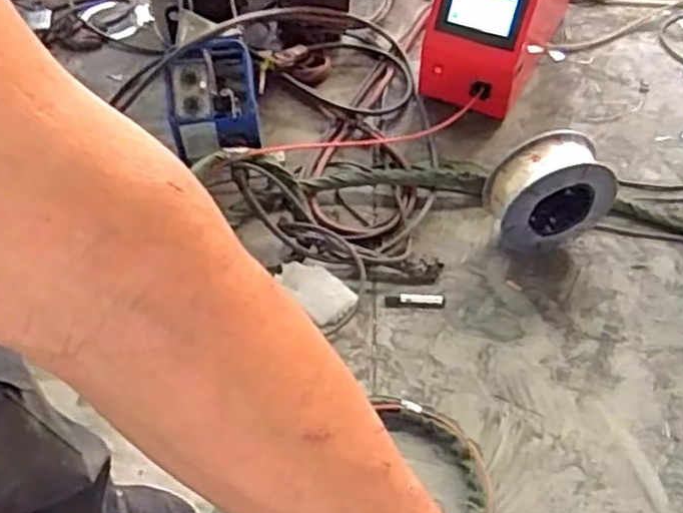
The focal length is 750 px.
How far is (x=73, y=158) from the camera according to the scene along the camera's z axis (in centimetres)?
22.5

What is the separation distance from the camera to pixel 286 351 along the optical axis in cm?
27.6

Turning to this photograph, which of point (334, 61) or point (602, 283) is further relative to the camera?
point (334, 61)

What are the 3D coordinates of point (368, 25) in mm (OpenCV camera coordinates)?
(75, -650, 2106)

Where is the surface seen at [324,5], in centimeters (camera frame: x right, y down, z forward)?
(-4.6, -69.5, 207.3)

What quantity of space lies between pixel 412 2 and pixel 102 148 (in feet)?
7.294

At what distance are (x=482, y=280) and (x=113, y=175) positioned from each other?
4.753ft

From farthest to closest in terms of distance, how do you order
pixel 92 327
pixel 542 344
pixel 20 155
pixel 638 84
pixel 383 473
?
1. pixel 638 84
2. pixel 542 344
3. pixel 383 473
4. pixel 92 327
5. pixel 20 155

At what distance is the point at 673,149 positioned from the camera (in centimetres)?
186.8

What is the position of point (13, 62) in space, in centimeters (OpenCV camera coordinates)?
(-9.3, -5.5, 21.3)

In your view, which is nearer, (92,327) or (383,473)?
(92,327)

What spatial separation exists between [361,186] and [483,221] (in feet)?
0.983

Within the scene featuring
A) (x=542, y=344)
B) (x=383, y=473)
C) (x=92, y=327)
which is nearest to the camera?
(x=92, y=327)

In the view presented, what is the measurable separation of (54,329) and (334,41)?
194.9cm

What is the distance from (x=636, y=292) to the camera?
1595mm

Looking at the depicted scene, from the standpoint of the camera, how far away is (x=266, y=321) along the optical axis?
0.268 metres

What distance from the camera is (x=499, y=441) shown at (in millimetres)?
1391

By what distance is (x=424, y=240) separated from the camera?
1.677 meters

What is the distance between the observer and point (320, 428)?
0.943 feet

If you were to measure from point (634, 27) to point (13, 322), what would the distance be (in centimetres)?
224.8

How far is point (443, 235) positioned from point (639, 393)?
52.8 centimetres

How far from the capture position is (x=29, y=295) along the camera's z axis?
238mm
